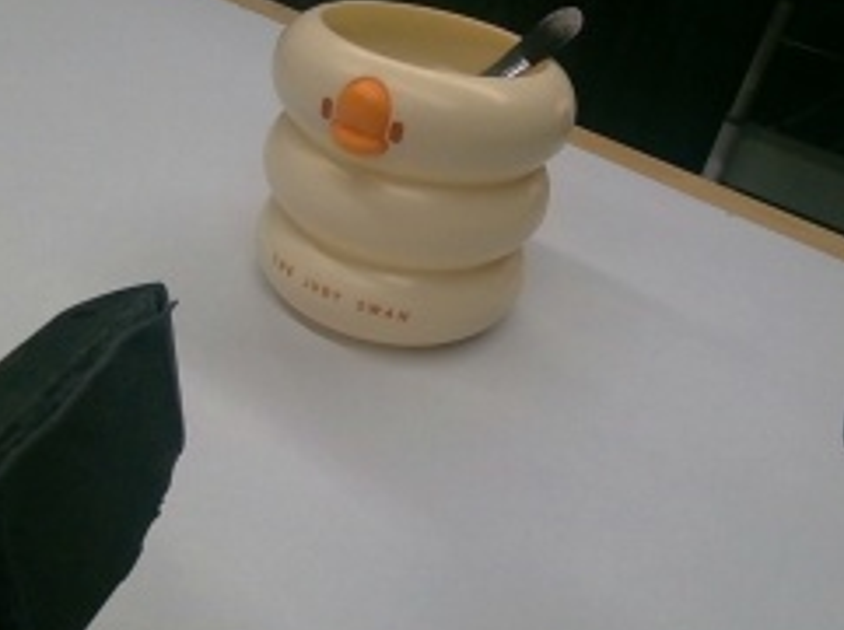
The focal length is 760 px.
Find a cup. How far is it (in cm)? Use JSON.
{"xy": [411, 145], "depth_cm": 22.1}
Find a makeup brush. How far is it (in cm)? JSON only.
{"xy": [555, 29], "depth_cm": 25.9}
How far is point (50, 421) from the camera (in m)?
0.062
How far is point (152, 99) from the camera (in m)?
0.410
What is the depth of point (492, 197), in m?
0.243
